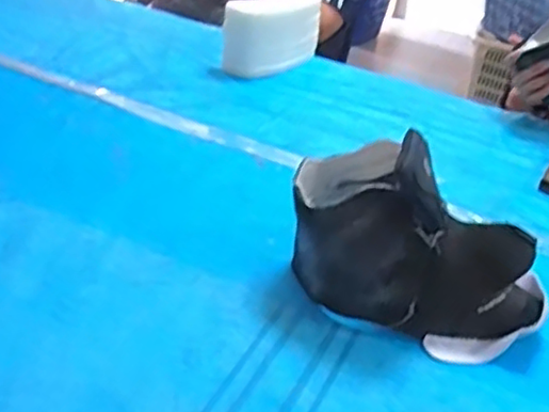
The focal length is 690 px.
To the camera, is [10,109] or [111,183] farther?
[10,109]

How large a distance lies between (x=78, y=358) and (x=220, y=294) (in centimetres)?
15.6

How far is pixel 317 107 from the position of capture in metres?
1.17

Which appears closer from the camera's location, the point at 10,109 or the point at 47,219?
the point at 47,219

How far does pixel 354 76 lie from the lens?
1.29 meters

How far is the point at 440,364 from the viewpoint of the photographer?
0.66m

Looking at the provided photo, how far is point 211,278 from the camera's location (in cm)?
71.4

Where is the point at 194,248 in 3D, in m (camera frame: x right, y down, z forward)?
(-0.088, 0.046, 0.754)

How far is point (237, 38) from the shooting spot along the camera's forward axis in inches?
47.51

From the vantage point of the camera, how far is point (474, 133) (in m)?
1.15

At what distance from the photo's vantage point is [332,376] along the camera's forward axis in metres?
0.62

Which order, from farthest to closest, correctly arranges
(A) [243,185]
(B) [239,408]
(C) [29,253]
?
1. (A) [243,185]
2. (C) [29,253]
3. (B) [239,408]

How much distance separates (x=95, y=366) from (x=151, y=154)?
15.80 inches

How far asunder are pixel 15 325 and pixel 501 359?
1.498 feet

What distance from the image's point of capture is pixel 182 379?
1.942 ft

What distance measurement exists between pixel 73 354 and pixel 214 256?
0.20 metres

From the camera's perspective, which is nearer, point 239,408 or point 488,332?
point 239,408

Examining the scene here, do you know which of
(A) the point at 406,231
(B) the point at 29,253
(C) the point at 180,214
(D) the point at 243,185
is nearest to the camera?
(A) the point at 406,231

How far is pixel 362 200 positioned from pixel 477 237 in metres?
0.13

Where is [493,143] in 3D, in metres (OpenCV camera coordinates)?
(0.358, -0.103, 1.133)

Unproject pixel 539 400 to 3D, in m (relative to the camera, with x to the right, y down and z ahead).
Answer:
(0.240, 0.176, 0.633)

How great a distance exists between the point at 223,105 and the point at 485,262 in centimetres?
59.2

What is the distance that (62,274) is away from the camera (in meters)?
0.69
